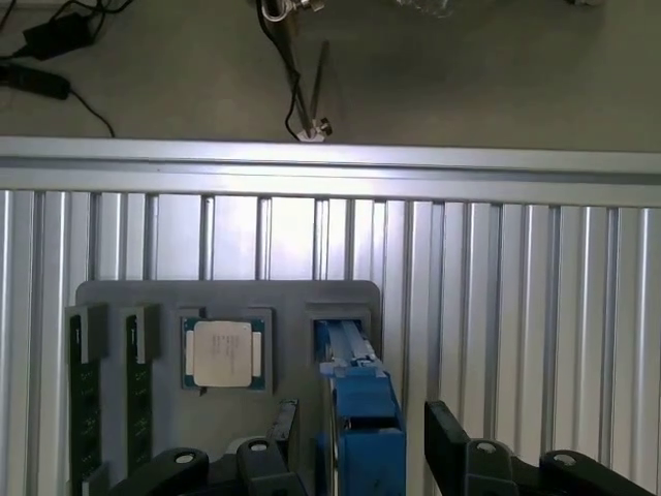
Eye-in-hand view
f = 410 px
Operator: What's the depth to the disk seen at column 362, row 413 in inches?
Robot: 4.5
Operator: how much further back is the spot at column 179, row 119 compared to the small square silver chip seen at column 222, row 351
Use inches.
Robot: 34.6
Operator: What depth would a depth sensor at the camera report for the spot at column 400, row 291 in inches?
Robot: 10.9
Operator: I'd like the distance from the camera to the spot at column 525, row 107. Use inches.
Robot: 45.1
